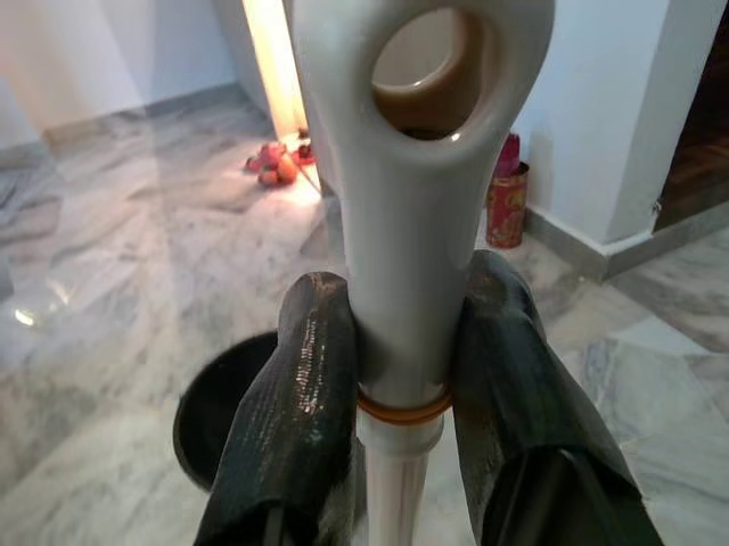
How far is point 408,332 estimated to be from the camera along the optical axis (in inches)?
3.10

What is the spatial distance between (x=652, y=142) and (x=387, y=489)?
3.449ft

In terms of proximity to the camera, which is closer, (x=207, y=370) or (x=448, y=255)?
(x=448, y=255)

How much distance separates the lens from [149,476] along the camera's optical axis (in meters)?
0.900

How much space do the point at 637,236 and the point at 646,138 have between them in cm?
27.7

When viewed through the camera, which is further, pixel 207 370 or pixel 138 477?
pixel 138 477

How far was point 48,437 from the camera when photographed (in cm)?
100.2

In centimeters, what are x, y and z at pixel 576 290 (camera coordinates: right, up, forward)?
(51.1, -4.7, 114.0)

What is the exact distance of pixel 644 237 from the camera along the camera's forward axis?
112.1cm

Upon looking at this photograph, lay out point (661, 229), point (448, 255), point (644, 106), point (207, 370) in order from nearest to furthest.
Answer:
point (448, 255), point (207, 370), point (644, 106), point (661, 229)

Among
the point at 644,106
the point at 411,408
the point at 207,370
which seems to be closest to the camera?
the point at 411,408

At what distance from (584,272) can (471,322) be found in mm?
1217

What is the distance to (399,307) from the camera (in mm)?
75

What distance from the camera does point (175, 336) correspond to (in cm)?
119.8

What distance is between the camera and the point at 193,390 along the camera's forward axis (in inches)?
27.47

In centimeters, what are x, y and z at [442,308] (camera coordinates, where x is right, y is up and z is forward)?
(1.2, -0.6, 7.7)

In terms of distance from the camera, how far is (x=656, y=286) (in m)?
1.121

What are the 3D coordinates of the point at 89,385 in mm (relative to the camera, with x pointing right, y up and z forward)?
(-665, -270, 1103)

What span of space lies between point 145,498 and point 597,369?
923mm

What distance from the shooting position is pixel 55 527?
85.3cm

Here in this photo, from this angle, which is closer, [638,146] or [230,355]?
[230,355]

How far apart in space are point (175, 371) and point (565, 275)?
990 millimetres

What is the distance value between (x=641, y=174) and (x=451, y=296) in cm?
110.2
